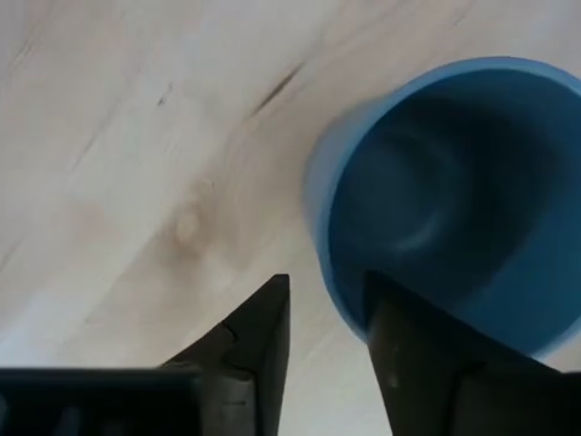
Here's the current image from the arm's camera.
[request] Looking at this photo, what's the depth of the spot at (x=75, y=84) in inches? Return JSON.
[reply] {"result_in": 6.9}
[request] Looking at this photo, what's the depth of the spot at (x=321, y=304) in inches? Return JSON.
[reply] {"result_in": 8.0}
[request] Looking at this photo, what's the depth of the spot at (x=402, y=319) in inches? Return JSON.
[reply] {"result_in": 3.1}
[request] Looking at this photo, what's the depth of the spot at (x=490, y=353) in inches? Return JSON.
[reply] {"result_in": 2.5}
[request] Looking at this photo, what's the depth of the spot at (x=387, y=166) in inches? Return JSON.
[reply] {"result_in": 7.3}
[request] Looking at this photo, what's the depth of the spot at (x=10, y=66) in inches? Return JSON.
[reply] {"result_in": 6.7}
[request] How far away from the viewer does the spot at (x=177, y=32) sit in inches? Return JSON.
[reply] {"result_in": 6.9}
